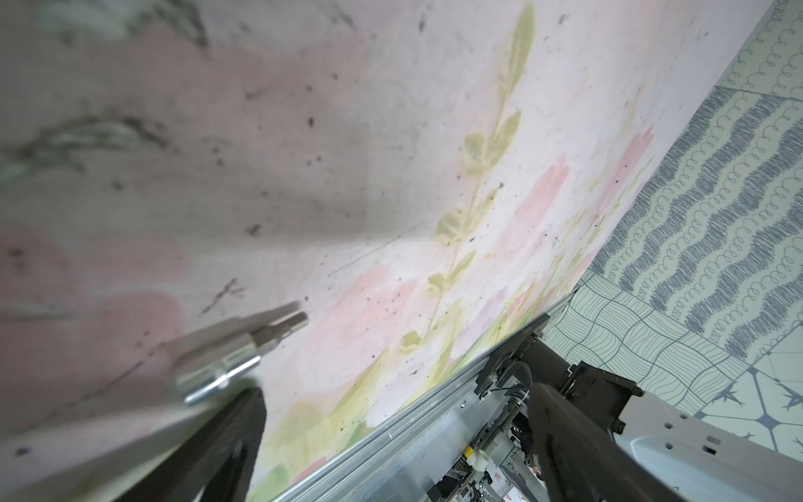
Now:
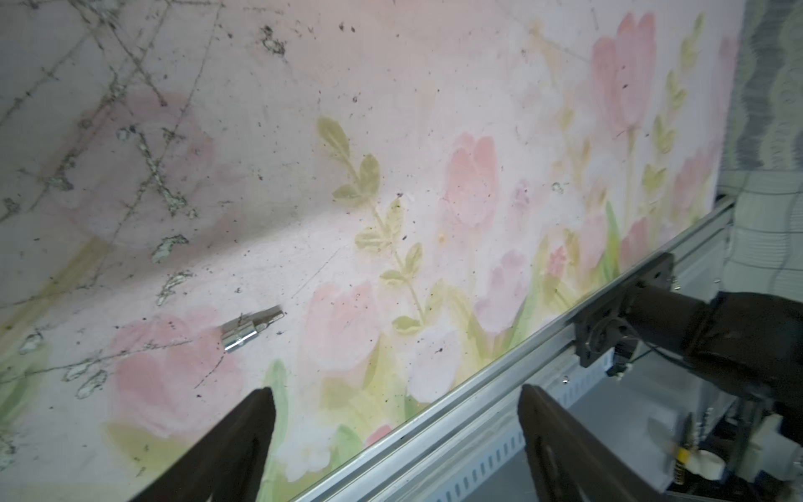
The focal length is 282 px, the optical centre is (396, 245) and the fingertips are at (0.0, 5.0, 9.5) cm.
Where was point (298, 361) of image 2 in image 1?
[280, 375]
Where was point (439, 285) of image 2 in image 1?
[455, 304]
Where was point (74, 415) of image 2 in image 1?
out of view
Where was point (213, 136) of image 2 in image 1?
out of view
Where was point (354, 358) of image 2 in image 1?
[342, 378]
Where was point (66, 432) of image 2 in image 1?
out of view
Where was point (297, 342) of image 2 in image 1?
[295, 347]
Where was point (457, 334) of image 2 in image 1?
[434, 357]
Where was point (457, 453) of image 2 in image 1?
[362, 478]
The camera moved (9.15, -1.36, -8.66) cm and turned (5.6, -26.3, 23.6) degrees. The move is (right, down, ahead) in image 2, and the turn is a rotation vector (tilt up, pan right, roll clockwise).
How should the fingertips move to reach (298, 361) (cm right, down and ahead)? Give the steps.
Same point in image 1: (280, 375)
Lens distortion: small
Without the rotation = (280, 375) rotated by (-5.6, 26.3, -23.6) degrees = (477, 415)
Disparity in x = 477 - 298 = 179 px
Pixels from centre = 477 - 396 = 81 px
Depth = (focal length * move right - pixels from centre * move ahead) / disparity = (282 * 9.15 - 81 * (-8.66)) / 179 = (2580.3 - (-701.46)) / 179 = 3281.76 / 179 = 18.3 cm
Right of the camera ≈ -6.4 cm
Down from the camera ≈ 7.1 cm
From the fingertips = (right, down, depth) - fingertips = (-6.4, 7.1, 18.3) - (0.0, 5.0, 9.5) = (-6.4, 2.1, 8.8) cm
If I closed now, would that point be between the fingertips? no
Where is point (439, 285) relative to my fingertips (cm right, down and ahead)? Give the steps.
Same point in image 1: (455, 304)
Lens distortion: small
Without the rotation = (455, 304) rotated by (-5.6, 26.3, -23.6) degrees = (651, 284)
Disparity in x = 651 - 439 = 212 px
Pixels from centre = 651 - 396 = 255 px
Depth = (focal length * move right - pixels from centre * move ahead) / disparity = (282 * 9.15 - 255 * (-8.66)) / 212 = (2580.3 - (-2208.3)) / 212 = 4788.6 / 212 = 22.6 cm
Right of the camera = (x - centre x) * depth / focal length = (439 - 396) * 22.6 / 282 = 3.4 cm
Down from the camera = (y - centre y) * depth / focal length = (285 - 245) * 22.6 / 282 = 3.2 cm
From the fingertips = (right, down, depth) - fingertips = (3.4, 3.2, 22.6) - (0.0, 5.0, 9.5) = (3.4, -1.8, 13.1) cm
If I closed now, would that point be between the fingertips? no
